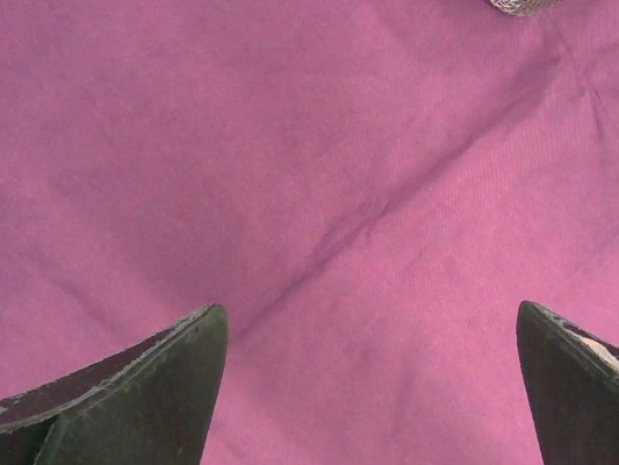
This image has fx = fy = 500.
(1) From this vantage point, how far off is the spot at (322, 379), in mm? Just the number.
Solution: 291
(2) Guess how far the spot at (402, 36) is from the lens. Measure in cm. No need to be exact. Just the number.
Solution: 29
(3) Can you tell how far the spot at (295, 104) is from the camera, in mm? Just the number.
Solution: 283
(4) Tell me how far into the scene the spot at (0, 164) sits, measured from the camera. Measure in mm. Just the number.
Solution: 271
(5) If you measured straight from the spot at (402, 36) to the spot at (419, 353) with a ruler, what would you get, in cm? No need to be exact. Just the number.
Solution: 19
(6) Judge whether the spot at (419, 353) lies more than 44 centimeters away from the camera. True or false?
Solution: false
